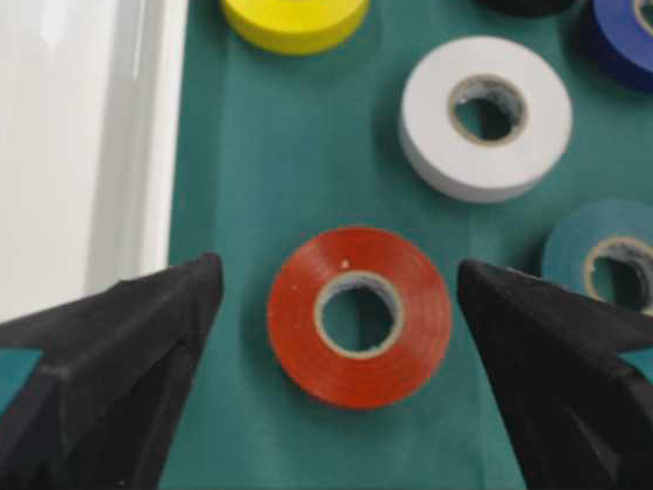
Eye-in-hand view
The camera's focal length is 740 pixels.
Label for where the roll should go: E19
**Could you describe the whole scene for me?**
A red-orange roll of tape sits on a green surface between two dark gripper fingers. A white roll lies above and to its right, with a teal roll at the right edge and yellow, black and blue items partly cut off along the top. A white tray-like object runs along the left side.

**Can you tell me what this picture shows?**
Rolls of tape in several colours lie on a green surface beside a white tray-like object, with two dark gripper fingers reaching in from the bottom corners.

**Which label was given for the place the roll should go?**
The label given is E19.

**What is the depth value of the red-orange roll located at (x=359, y=317)?**
319 millimetres

**Estimate how far from the lens the spot at (x=29, y=289) is.**
308 millimetres

